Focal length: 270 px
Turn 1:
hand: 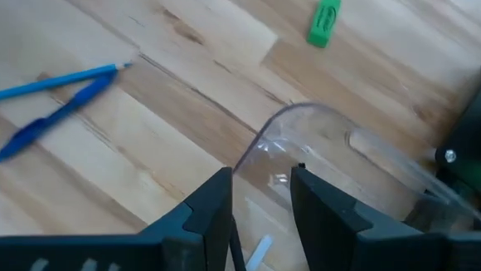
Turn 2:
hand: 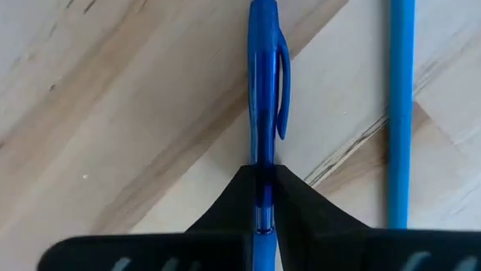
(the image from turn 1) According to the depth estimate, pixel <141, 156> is 26 centimetres from the camera.
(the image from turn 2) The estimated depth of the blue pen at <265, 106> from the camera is 10 centimetres.
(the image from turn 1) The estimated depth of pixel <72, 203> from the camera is 25 centimetres.
